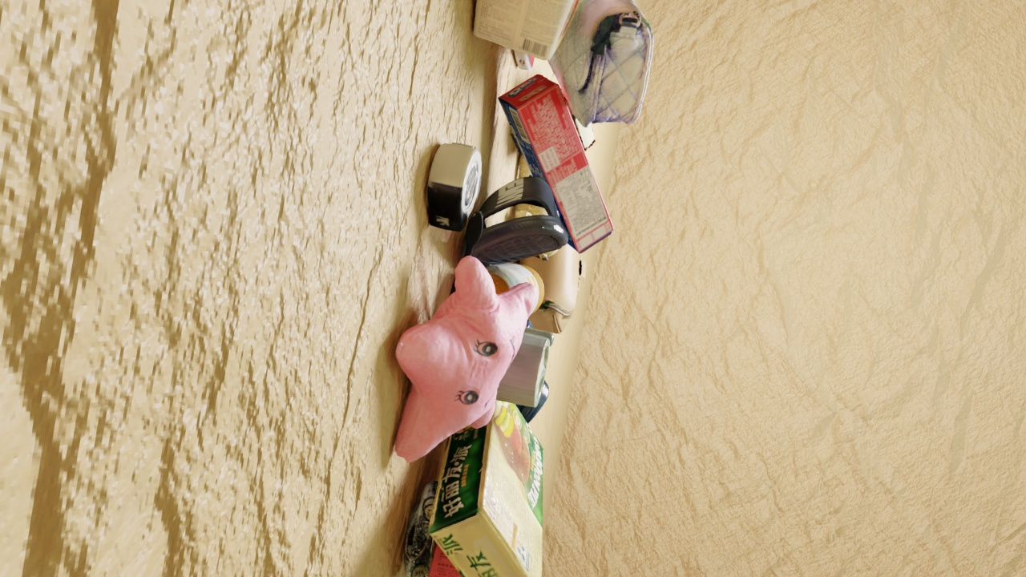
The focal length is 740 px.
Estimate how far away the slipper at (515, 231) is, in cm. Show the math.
Opposite edges: (462, 253), (563, 223)
Real size across the view ≈ 11.6 cm
Size in the image = √((563 - 462)² + (253 - 223)²) = 105 px
Distance = focal length · real size / size in the image = 740 · 11.6 / 105 = 81.8 cm
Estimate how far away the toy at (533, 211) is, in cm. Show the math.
Opposite edges: (519, 155), (555, 254)
Real size across the view ≈ 14.5 cm
Size in the image = √((555 - 519)² + (254 - 155)²) = 105 px
Distance = focal length · real size / size in the image = 740 · 14.5 / 105 = 102.2 cm
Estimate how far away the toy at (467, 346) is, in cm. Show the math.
Opposite edges: (487, 268), (410, 462)
Real size across the view ≈ 18.7 cm
Size in the image = √((487 - 410)² + (462 - 268)²) = 209 px
Distance = focal length · real size / size in the image = 740 · 18.7 / 209 = 66.2 cm
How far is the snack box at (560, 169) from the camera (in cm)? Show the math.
Opposite edges: (523, 81), (591, 247)
Real size across the view ≈ 20.6 cm
Size in the image = √((591 - 523)² + (247 - 81)²) = 179 px
Distance = focal length · real size / size in the image = 740 · 20.6 / 179 = 85.2 cm
